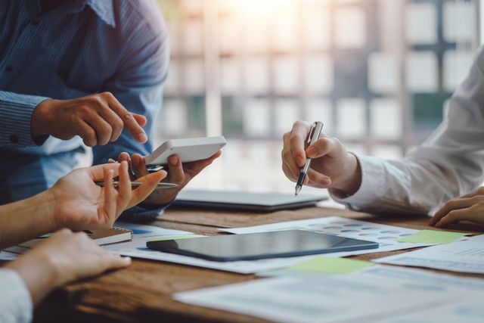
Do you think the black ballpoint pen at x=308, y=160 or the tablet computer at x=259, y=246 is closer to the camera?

the tablet computer

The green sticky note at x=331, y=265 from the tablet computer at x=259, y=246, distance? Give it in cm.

about 12 cm

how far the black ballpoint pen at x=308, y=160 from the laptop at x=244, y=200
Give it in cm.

about 25 cm

